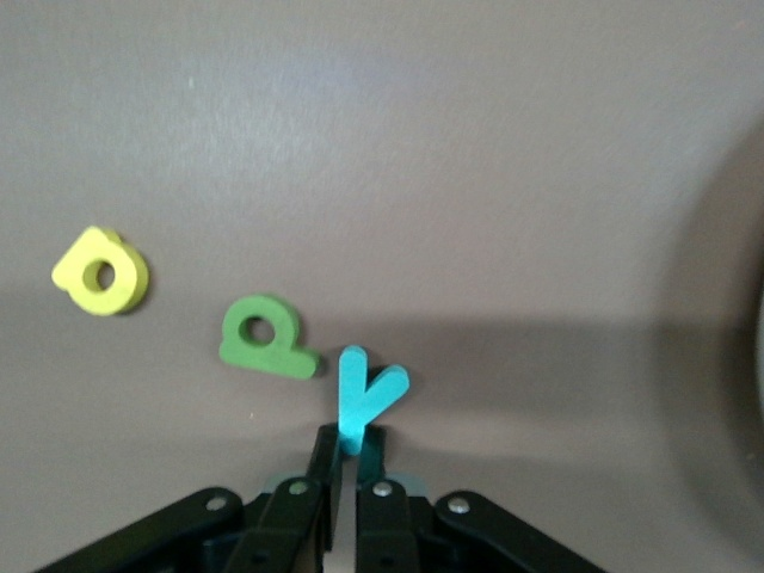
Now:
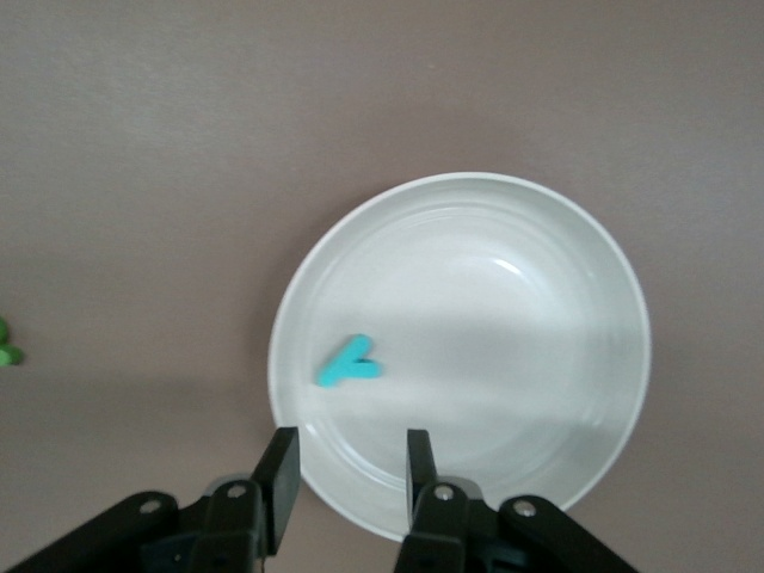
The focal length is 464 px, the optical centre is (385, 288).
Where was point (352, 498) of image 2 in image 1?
out of view
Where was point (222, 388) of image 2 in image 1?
[621, 398]
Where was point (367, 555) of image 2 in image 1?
out of view
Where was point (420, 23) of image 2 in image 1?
out of view
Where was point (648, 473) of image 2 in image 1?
out of view
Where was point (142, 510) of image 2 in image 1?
on the gripper
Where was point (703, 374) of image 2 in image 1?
out of view
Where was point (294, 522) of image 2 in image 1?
out of view
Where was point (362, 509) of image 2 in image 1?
out of view
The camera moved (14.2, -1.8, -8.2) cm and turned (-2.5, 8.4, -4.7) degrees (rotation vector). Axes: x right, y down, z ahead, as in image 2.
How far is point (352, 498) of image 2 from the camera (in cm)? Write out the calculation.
Same point in image 1: out of view, so can't triangulate
Depth ≈ 25.0 cm
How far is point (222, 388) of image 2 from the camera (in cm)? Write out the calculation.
Same point in image 1: (621, 398)
Lens distortion: small
Corrected for the turn = (621, 398) rotated by (2.5, -8.4, 4.7) degrees = (531, 386)
Parallax in x = 531 - 222 = 309 px
Pixels from centre = 531 - 385 = 146 px
Depth = (focal length * move right - pixels from centre * move ahead) / parallax = (464 * 14.2 - 146 * (-8.2)) / 309 = (6588.8 - (-1197.2)) / 309 = 7786 / 309 = 25.2 cm
